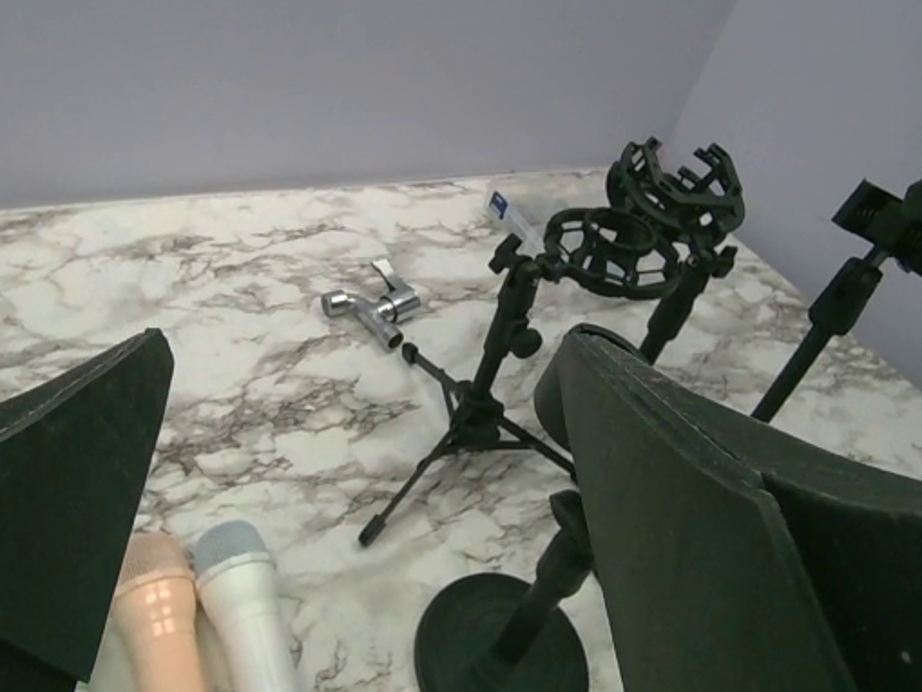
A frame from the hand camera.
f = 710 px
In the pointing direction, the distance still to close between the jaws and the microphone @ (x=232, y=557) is 0.05 metres.
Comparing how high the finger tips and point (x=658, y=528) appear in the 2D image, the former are higher.
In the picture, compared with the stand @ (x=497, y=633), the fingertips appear higher.
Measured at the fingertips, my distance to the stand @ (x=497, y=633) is 0.36 metres.
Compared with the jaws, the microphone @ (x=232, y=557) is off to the left.
